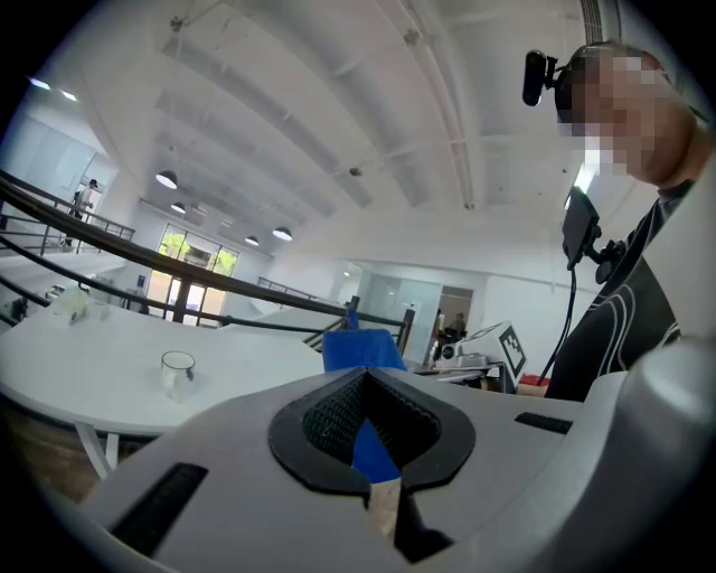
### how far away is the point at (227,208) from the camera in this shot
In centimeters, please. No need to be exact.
480 cm

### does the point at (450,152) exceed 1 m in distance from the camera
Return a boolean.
True

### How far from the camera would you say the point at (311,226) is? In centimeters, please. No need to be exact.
548 cm

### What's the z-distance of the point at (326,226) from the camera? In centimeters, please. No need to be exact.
504 cm

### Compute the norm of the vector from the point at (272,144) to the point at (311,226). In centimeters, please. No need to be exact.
294 cm

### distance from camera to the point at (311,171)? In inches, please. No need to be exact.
135 in

